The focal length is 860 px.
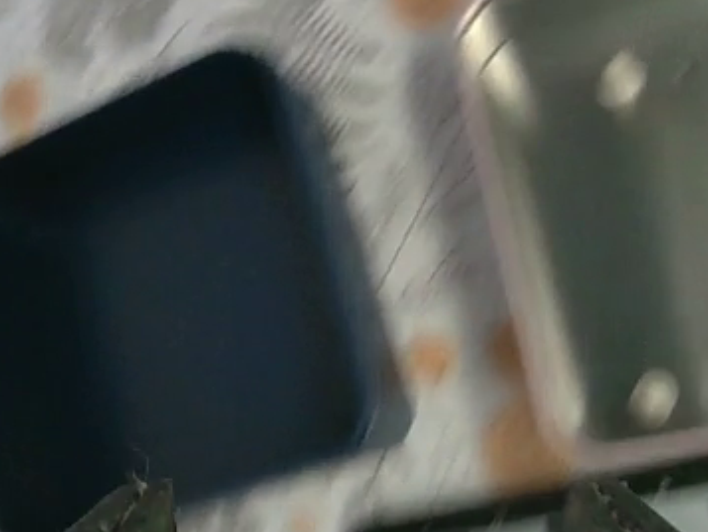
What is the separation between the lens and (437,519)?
0.349 metres

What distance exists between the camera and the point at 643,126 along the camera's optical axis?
35.6 centimetres

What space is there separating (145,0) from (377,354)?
245mm

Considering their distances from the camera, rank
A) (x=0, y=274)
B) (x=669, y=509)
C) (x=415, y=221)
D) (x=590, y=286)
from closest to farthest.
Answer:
(x=669, y=509) < (x=590, y=286) < (x=415, y=221) < (x=0, y=274)

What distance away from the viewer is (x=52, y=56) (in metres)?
0.477

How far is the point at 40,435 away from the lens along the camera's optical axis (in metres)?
0.408

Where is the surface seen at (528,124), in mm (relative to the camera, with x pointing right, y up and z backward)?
(76, 62, -374)

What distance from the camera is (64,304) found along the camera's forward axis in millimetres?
441

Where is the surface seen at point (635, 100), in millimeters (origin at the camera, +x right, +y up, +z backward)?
(119, 70, -359)

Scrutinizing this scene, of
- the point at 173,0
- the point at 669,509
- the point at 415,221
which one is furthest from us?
the point at 173,0

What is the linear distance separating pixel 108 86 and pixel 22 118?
5.7cm

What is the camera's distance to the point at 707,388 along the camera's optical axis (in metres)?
0.332

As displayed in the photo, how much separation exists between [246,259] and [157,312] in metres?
0.054

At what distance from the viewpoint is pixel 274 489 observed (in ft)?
1.283

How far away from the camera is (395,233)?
15.36 inches

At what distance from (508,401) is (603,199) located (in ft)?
0.306

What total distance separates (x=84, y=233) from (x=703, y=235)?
0.300 meters

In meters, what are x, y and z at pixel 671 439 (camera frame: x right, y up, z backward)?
(0.120, -0.065, -0.329)

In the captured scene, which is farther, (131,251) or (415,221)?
(131,251)

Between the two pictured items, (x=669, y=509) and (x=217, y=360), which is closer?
(x=669, y=509)

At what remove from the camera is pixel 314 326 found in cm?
39.6

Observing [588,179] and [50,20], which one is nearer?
[588,179]

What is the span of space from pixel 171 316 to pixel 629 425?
0.218 meters
